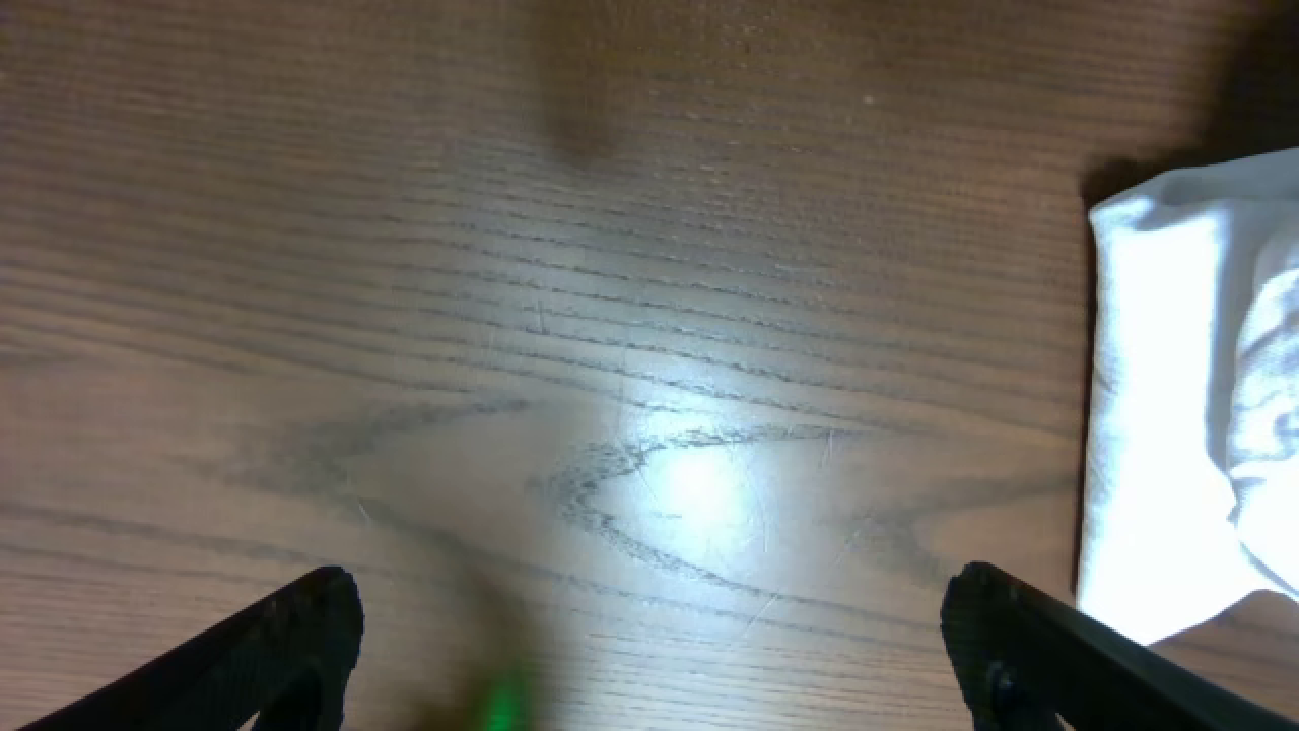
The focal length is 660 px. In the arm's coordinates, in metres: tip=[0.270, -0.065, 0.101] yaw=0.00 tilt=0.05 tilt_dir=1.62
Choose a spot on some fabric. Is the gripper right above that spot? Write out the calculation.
Fabric: at (1192, 439)
Going straight down, the gripper lands at: (653, 330)
Gap right in the image ≈ 0.172 m
Gap up in the image ≈ -0.033 m
Image right, in the arm's axes = (cos(yaw), sin(yaw)) = (cos(0.00), sin(0.00)) = (1.000, 0.000)
Image up, in the arm's axes = (-sin(yaw), cos(yaw)) = (0.000, 1.000)
Move = gap right × image right + gap up × image up = 0.172 × (1.000, 0.000) + (-0.033) × (0.000, 1.000) = (0.172, -0.033) m
Target = tip + move = (0.270, -0.065) + (0.172, -0.033) = (0.442, -0.098) m
Distance to move = √(0.172² + (-0.033)²) = 0.175 m
Lined up (within 0.02 m)? 0.175 ≥ 0.02, so no
